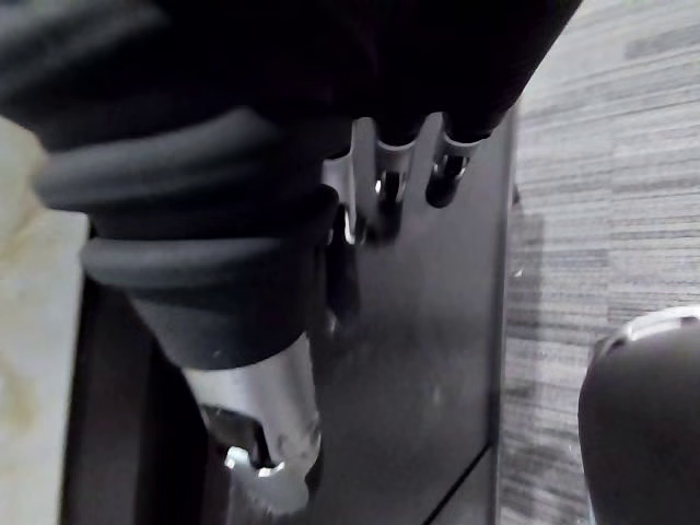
Question: how far is pixel <300, 314> from pixel <517, 191> in real life
[mm] No need to be exact.
Answer: 698 mm.

Question: How far is pixel <62, 426> to pixel <170, 351>? [mm] No need to be exact.
Answer: 36 mm.

Question: Tell me the distance between the camera and pixel <170, 351>. [mm] No need to be exact.
Answer: 60 mm.

Question: Give the depth of pixel <557, 281> relative to the camera. [mm] No need to be exact.
Answer: 592 mm.

Question: Camera-wise, pixel <573, 319> or pixel <62, 426>, which is closer?
Answer: Pixel <62, 426>.

Question: Which one is more in the foreground, pixel <517, 191> or pixel <372, 203>?
Answer: Pixel <372, 203>.

